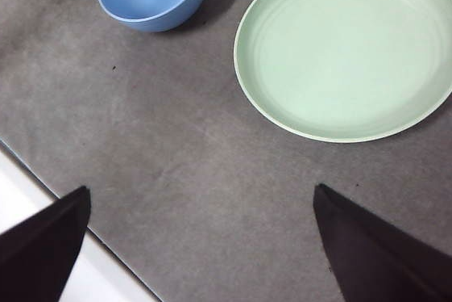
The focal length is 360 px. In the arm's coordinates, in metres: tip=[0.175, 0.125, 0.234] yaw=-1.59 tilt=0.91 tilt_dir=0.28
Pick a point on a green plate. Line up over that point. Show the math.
Green plate: pixel (348, 46)
Going straight down, the gripper lands at: (291, 260)
Error right in the image ≈ 0.075 m
Error up in the image ≈ 0.189 m
Image right, in the arm's axes = (cos(yaw), sin(yaw)) = (cos(-1.59), sin(-1.59)) = (-0.019, -1.000)
Image up, in the arm's axes = (-sin(yaw), cos(yaw)) = (1.000, -0.019)
Move = error right * image right + error up * image up = 0.075 * (-0.019, -1.000) + 0.189 * (1.000, -0.019) = (0.188, -0.079) m
Goal = tip + move = (0.175, 0.125) + (0.188, -0.079) = (0.363, 0.046) m
Length of the move = sqrt(0.188^2 + (-0.079)^2) = 0.204 m
Lined up before moving (within 0.02 m)? 0.204 >= 0.02, so no
